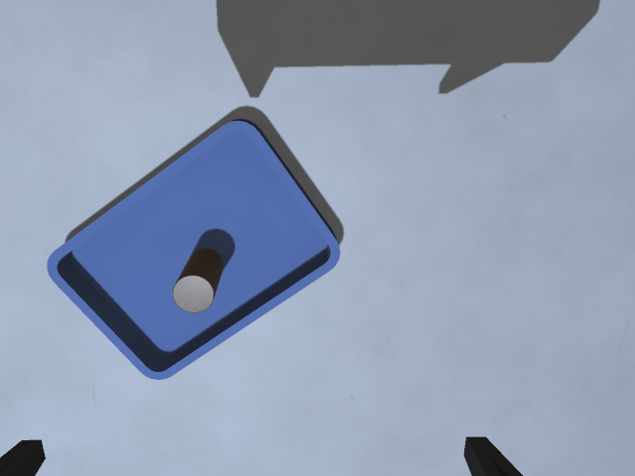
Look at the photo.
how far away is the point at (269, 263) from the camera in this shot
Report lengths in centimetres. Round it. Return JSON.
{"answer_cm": 30}
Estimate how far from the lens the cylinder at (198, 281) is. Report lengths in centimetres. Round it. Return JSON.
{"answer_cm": 25}
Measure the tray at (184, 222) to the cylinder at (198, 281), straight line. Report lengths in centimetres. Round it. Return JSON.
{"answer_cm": 5}
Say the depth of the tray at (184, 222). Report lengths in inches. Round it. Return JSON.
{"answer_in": 11}
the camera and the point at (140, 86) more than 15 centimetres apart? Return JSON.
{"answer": true}
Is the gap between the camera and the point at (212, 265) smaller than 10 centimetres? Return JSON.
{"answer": false}
